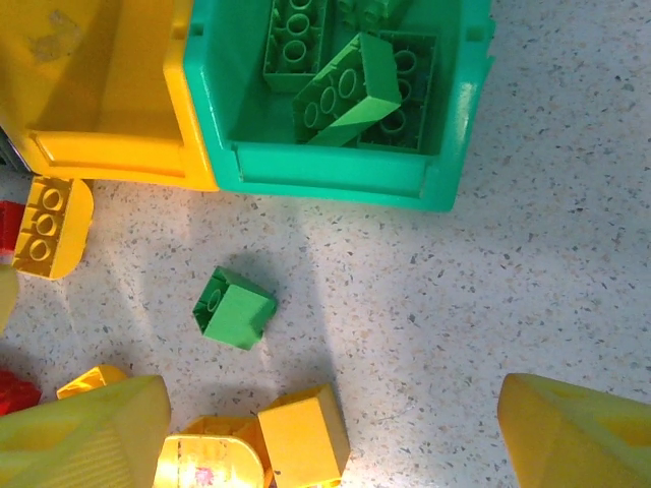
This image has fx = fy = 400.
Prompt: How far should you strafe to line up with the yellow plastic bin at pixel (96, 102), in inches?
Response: left 6.1 inches

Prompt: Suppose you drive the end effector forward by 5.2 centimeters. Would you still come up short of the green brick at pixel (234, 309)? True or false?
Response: true

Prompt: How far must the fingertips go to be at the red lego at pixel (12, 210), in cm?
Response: 26.3 centimeters

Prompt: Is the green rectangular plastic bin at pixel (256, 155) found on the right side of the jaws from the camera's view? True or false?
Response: false

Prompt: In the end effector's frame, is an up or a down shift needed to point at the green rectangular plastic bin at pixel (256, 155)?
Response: up

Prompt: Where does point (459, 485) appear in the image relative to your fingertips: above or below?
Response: below

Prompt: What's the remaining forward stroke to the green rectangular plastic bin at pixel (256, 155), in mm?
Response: 124 millimeters

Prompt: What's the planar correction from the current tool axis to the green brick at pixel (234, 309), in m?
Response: left 0.050 meters, down 0.048 meters

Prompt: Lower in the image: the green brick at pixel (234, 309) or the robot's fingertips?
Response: the robot's fingertips

